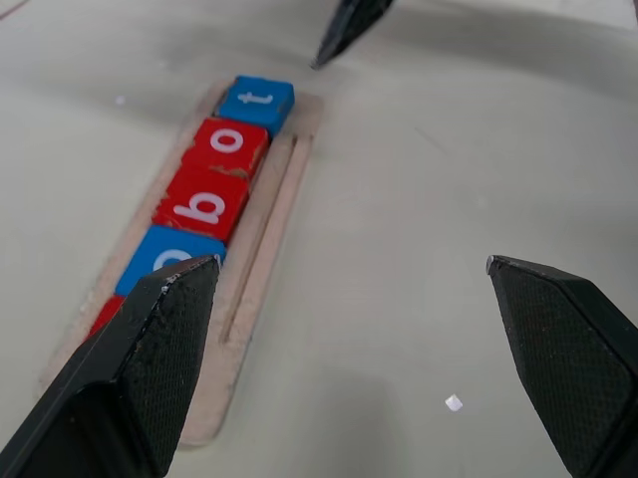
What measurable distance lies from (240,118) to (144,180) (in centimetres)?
5.3

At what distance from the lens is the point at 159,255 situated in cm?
14.2

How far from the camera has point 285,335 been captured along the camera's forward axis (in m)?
0.133

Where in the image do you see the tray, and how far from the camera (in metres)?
(257, 308), 0.135 metres

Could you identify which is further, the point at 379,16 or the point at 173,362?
the point at 379,16

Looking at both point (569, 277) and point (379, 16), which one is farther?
point (379, 16)

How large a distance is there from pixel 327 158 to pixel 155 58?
11.8 centimetres

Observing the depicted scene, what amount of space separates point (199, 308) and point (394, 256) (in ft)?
0.284

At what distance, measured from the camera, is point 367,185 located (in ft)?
0.556

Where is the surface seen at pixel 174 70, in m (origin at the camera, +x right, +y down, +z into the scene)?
(-0.077, -0.092, 0.208)

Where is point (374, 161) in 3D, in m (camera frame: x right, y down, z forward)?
(0.025, -0.036, 0.177)

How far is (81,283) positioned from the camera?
140 millimetres

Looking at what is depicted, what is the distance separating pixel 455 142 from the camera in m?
0.190

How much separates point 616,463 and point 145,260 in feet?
0.453

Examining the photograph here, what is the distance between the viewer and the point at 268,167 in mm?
175

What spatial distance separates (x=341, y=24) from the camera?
171mm

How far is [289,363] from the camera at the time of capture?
0.421 ft

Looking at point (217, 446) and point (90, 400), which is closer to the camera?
point (90, 400)
